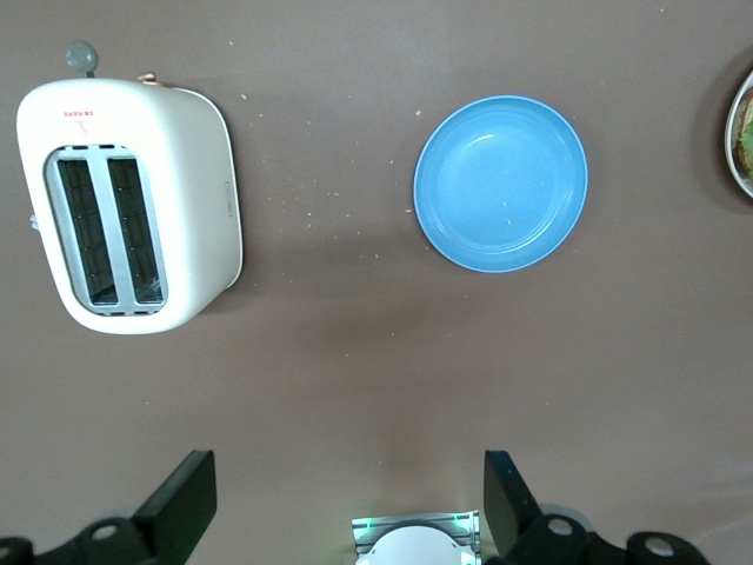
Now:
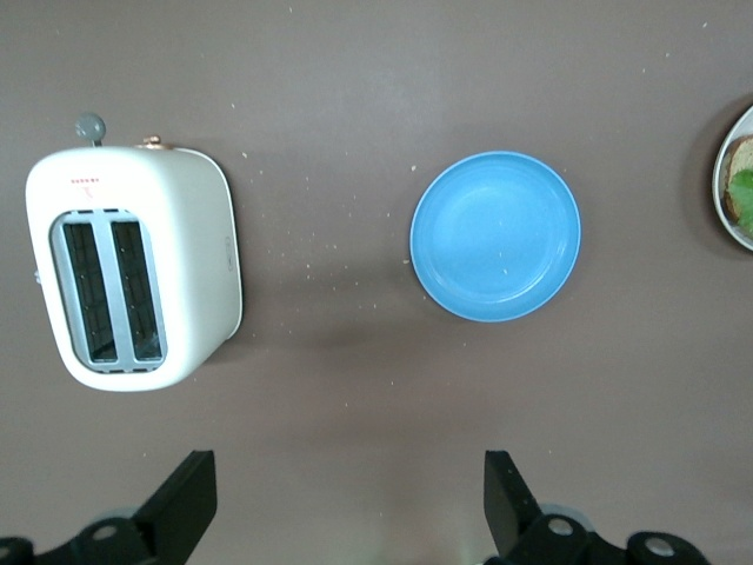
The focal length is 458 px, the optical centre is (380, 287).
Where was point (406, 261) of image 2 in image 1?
[409, 210]
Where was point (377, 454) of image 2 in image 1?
[377, 404]
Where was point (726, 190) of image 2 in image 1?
[739, 139]
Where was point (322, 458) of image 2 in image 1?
[323, 407]
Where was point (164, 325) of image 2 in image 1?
[164, 268]
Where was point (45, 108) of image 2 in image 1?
[31, 42]
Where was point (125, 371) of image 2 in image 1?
[126, 313]
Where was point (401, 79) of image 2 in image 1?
[407, 16]
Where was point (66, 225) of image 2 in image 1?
[60, 162]
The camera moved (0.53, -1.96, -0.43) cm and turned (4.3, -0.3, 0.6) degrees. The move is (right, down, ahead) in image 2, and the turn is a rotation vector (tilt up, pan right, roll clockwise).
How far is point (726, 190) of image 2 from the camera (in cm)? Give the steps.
Same point in image 1: (739, 139)
Lens distortion: small
Without the rotation = (739, 139) rotated by (-4.3, 0.3, -0.6) degrees = (734, 172)
Disparity in y = 172 − 190 = -18 px
Pixels from centre = 172 − 287 = -115 px
Depth = (focal length × move down − pixels from centre × move ahead) / disparity = (458 × (-1.96) − (-115) × (-0.43)) / (-18) = (-897.68 − 49.45) / (-18) = -947.13 / (-18) = 52.6 cm
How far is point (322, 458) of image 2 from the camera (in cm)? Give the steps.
Same point in image 1: (323, 407)
Lens distortion: small
Without the rotation = (323, 407) rotated by (-4.3, 0.3, -0.6) degrees = (326, 445)
Disparity in y = 445 − 458 = -13 px
Pixels from centre = 445 − 287 = 158 px
Depth = (focal length × move down − pixels from centre × move ahead) / disparity = (458 × (-1.96) − 158 × (-0.43)) / (-13) = (-897.68 − (-67.94)) / (-13) = -829.74 / (-13) = 63.8 cm
